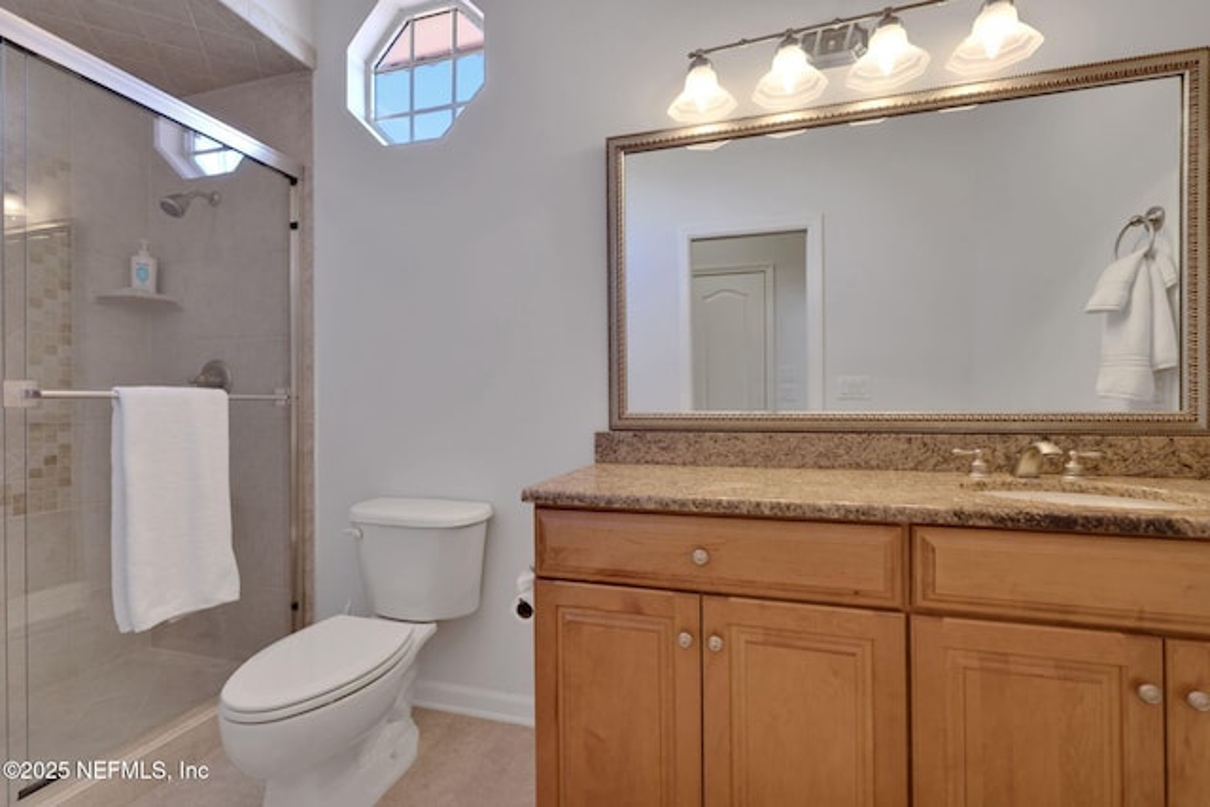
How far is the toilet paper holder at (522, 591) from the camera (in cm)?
123.0
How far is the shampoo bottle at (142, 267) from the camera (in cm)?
177.0
